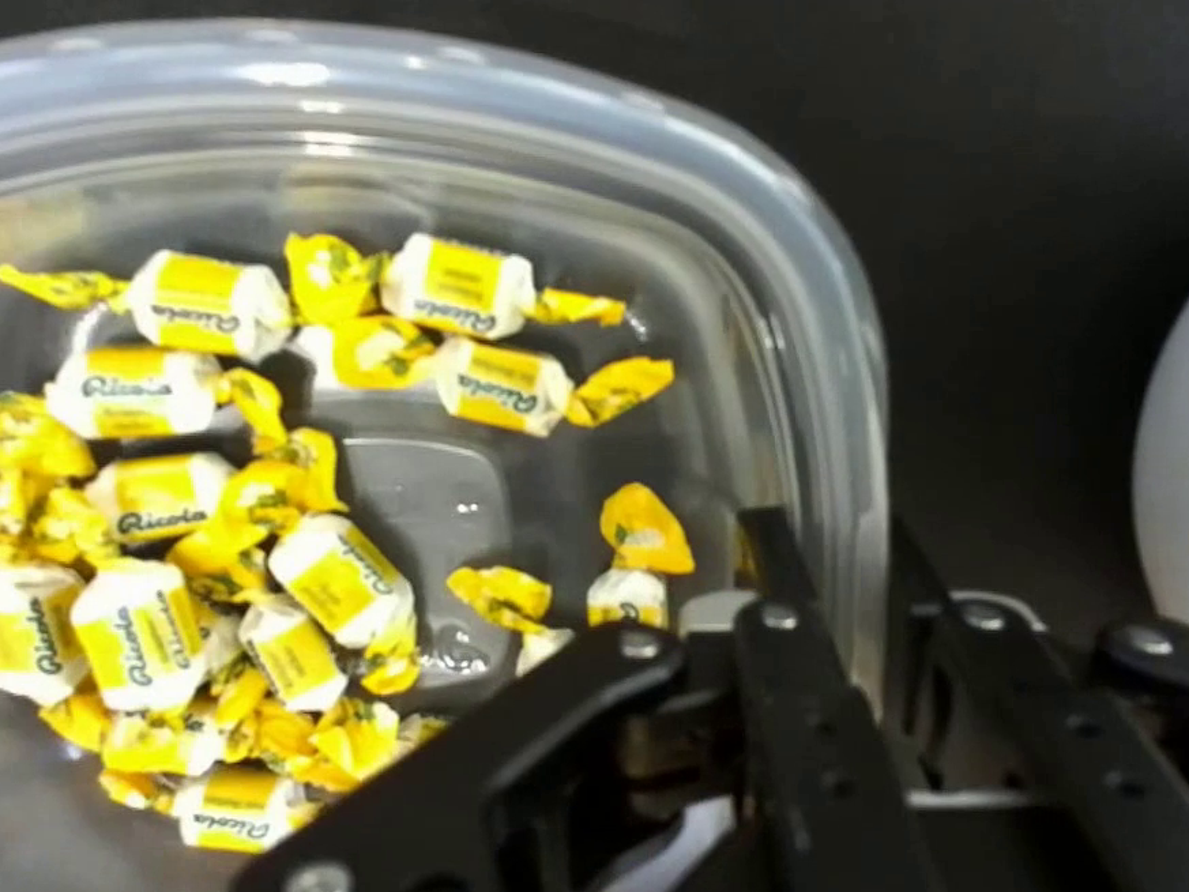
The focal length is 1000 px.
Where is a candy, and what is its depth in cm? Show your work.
Pixel: (180, 635)
Edges: (110, 564), (176, 708)
Size in pixels = √((176 - 110)² + (708 - 564)²) = 158 px
True size ≈ 2.8 cm
Depth = focal length · true size / size in pixels = 1000 · 2.8 / 158 = 17.7 cm
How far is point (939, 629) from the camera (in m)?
0.131
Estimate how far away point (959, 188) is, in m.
0.192
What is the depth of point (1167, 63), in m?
0.190
